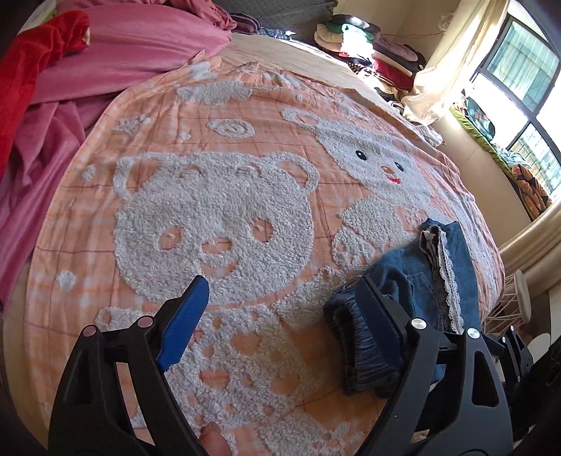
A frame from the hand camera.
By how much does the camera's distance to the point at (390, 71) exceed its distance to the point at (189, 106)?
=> 1019 mm.
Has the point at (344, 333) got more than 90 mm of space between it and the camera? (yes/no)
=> Yes.
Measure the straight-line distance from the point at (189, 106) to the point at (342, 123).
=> 325 mm.
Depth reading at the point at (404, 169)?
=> 424 mm.
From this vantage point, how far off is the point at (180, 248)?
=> 181 mm.
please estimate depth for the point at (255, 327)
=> 164 mm.
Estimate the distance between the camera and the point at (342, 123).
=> 440 mm.
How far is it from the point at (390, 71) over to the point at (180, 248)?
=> 2055 mm.
